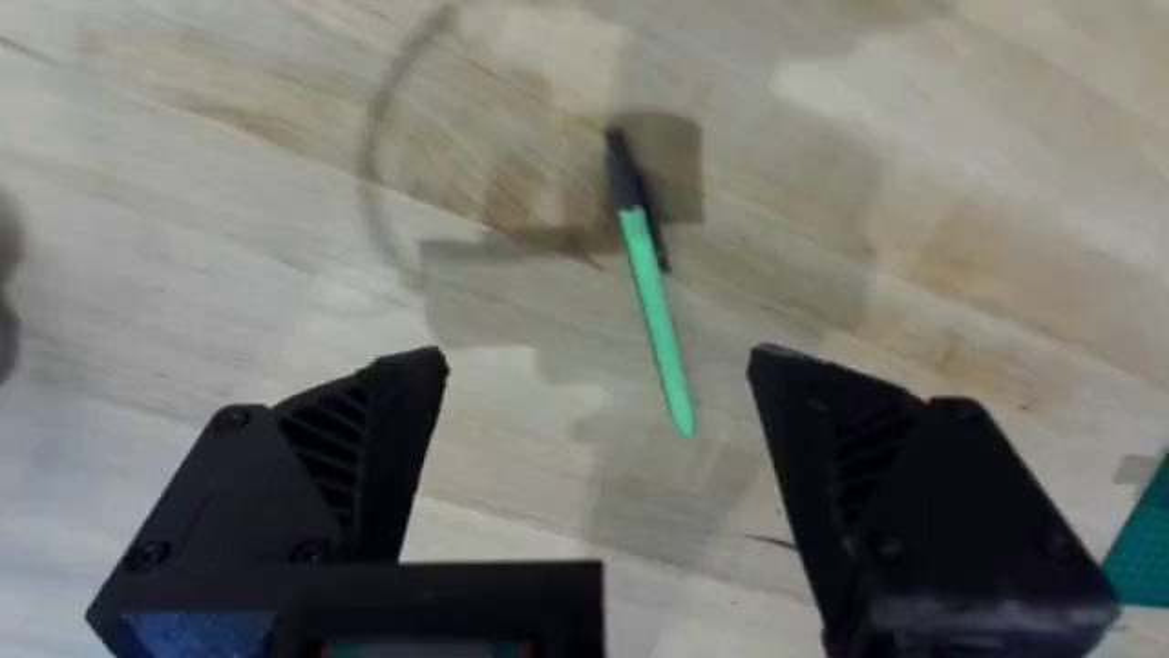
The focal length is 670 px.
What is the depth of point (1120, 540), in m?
0.364
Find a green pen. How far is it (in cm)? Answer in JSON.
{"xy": [627, 189], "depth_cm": 26.4}
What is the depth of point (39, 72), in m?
0.242
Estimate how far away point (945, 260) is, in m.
0.294
